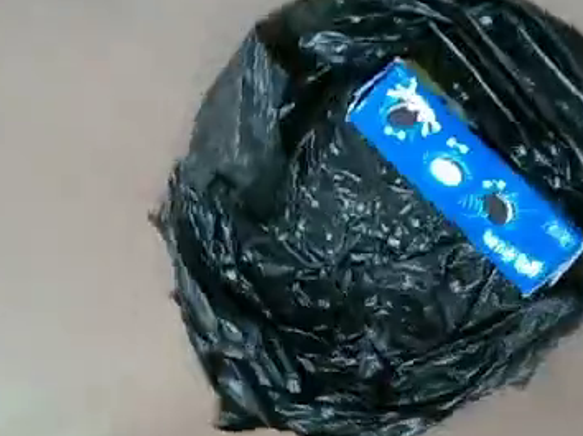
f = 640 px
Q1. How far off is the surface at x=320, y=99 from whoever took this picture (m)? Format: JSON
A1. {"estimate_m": 0.480}

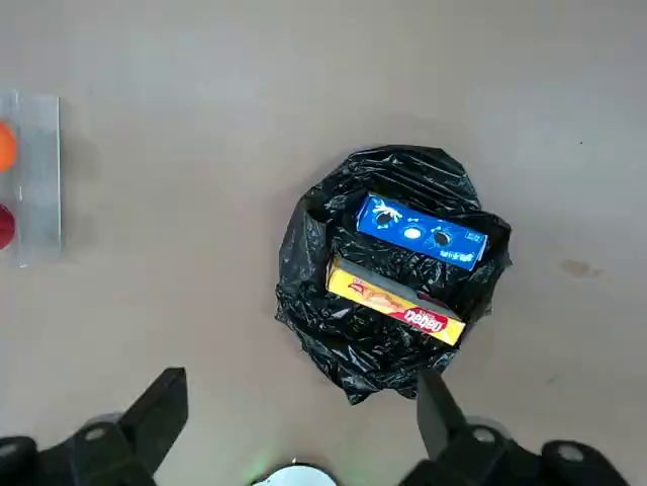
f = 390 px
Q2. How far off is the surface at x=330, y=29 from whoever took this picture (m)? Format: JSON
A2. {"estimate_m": 0.523}

